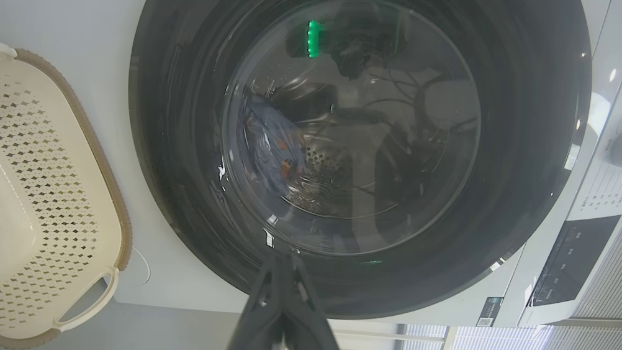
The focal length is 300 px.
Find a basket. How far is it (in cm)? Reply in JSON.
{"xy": [13, 227], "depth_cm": 41.1}
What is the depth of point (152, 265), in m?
0.486
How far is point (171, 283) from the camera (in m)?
0.501
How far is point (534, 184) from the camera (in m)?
0.299
